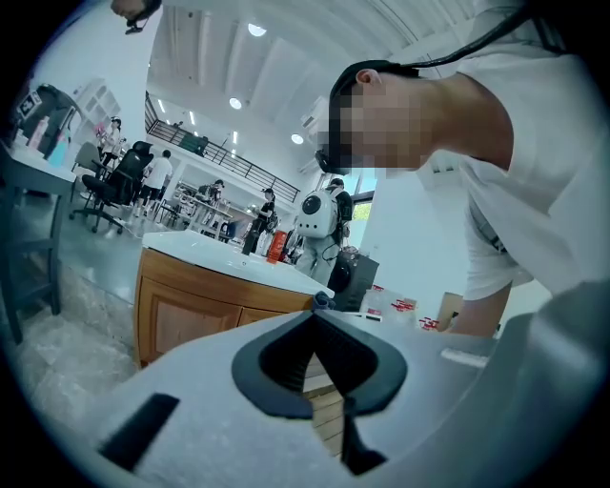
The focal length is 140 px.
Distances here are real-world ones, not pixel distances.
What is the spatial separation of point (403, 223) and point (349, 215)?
5.259ft

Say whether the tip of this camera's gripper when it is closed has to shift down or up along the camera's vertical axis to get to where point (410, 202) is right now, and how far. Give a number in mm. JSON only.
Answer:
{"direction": "up", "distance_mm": 795}

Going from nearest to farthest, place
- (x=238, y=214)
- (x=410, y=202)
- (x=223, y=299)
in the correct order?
(x=223, y=299), (x=410, y=202), (x=238, y=214)

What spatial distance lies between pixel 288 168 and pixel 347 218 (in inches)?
249.21

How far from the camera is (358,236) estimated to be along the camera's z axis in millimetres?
3560

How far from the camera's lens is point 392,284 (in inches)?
85.67

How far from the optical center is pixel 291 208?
22.740ft

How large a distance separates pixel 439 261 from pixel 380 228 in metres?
1.298

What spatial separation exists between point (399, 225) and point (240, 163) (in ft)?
21.307

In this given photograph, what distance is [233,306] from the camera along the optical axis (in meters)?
0.348

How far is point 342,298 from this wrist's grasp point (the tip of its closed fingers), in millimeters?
1943

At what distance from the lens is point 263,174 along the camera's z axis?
6098 millimetres

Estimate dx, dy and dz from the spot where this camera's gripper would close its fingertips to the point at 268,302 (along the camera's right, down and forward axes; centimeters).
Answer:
(-12.7, 12.7, 29.0)

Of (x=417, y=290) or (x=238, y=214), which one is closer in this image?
(x=417, y=290)

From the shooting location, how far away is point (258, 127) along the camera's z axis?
533.1 centimetres

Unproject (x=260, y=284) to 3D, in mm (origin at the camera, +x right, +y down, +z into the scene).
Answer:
(-135, 120, 387)

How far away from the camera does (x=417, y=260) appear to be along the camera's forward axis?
193.0 centimetres

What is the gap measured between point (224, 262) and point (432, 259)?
98.40 inches

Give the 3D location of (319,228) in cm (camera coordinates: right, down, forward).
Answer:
(9.4, -11.5, 117.2)

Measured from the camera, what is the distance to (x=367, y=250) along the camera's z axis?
111.26 inches

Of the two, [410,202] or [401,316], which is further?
[410,202]

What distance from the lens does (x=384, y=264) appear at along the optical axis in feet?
7.943

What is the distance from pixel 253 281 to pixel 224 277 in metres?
0.077

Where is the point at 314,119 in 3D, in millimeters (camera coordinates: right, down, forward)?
(185, -3979, 3818)

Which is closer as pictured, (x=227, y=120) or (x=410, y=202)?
(x=410, y=202)

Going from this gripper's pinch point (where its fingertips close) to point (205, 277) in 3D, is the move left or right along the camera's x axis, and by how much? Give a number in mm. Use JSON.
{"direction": "left", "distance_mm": 265}

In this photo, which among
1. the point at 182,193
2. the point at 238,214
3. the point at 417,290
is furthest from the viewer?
the point at 238,214
